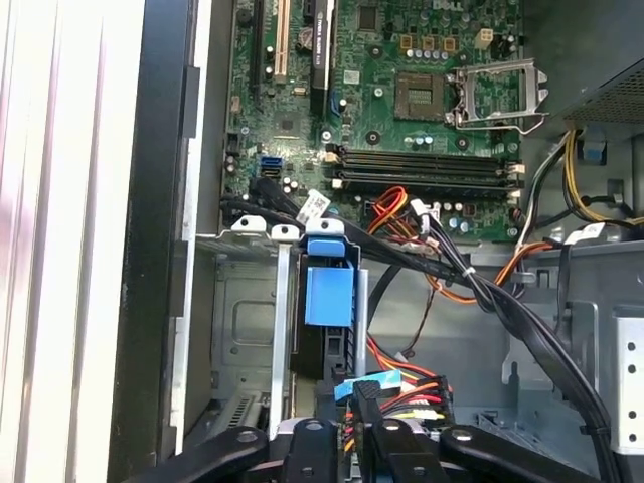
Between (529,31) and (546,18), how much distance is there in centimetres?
2.4

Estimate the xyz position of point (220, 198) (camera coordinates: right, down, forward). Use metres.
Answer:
(-0.077, -0.037, 0.312)

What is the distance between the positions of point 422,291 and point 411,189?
0.089 m

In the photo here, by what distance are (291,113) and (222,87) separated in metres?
0.057

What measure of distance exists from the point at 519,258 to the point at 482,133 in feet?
0.357

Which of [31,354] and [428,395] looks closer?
[428,395]

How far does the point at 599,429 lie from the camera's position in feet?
0.656

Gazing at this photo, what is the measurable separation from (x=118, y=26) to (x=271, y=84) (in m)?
0.149

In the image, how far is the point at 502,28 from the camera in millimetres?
341

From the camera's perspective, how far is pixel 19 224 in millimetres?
330

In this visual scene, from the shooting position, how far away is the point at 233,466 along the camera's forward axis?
0.308 ft

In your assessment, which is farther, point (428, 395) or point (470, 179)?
point (470, 179)

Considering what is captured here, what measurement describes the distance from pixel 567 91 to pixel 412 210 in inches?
5.83

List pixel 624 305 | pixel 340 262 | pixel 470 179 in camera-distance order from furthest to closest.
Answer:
pixel 470 179 > pixel 624 305 > pixel 340 262

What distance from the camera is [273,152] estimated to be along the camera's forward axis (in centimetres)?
32.4

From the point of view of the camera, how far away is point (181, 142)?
0.168 metres

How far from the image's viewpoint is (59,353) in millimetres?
324

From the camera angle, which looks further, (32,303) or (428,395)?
(32,303)

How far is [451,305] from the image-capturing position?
339 mm

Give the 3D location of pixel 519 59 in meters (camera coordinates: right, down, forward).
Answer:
(0.160, -0.149, 0.317)

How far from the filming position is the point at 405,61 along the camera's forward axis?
0.335 m

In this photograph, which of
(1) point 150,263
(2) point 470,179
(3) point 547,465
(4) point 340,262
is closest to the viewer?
(3) point 547,465

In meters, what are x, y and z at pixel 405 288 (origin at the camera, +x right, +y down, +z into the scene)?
(0.072, 0.036, 0.338)
